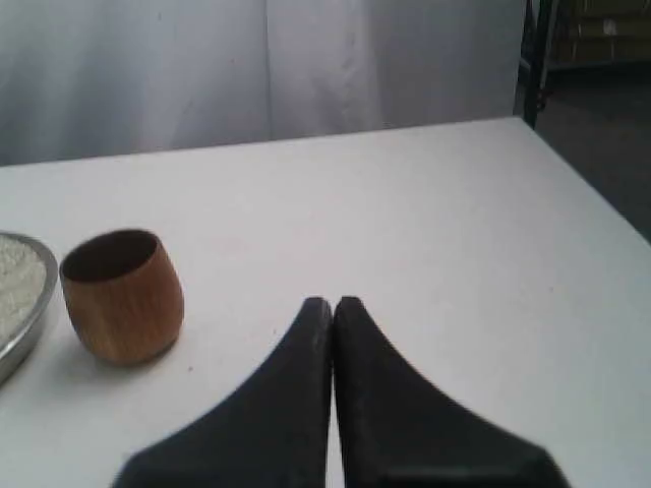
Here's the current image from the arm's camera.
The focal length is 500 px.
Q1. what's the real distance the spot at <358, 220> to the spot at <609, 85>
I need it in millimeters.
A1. 2684

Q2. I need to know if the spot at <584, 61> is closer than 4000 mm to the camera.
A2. Yes

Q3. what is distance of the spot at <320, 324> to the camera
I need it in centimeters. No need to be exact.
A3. 11

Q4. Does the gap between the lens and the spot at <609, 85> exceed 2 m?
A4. Yes

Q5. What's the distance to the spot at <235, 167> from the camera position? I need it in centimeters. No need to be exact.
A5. 63

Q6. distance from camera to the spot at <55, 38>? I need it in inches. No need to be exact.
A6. 31

